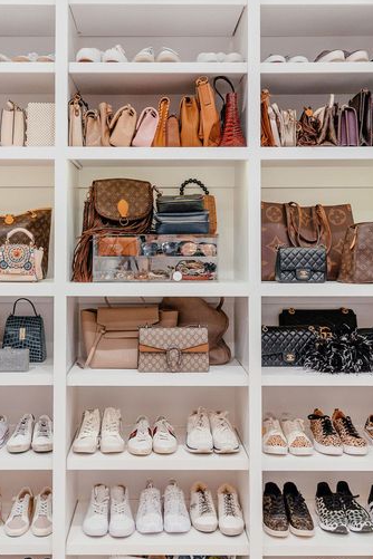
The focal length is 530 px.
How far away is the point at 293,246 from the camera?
2246mm

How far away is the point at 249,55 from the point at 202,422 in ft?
4.81

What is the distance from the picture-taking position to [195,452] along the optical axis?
209cm

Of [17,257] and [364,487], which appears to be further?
[364,487]

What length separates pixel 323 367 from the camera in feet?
7.04

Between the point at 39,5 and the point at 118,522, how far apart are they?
2.03 metres

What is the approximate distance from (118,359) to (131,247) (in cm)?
47

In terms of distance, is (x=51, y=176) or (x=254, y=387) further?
(x=51, y=176)

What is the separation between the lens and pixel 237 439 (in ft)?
7.06

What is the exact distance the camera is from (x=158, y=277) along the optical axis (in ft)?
6.85

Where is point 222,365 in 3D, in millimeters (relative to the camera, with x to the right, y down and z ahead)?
(152, 363, 2262)

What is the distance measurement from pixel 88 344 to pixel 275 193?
3.49 feet

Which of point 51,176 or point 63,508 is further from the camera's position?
point 51,176

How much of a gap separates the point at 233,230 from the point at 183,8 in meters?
0.93

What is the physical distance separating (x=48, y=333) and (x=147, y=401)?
555 millimetres

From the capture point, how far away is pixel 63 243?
2013 millimetres

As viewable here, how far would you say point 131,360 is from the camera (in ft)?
7.13

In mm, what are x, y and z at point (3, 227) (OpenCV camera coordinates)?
(-758, -218, 2197)

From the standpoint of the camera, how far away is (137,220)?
2178mm

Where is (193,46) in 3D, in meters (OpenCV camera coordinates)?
(0.03, -1.06, 2.45)

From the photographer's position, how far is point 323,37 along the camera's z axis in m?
2.45
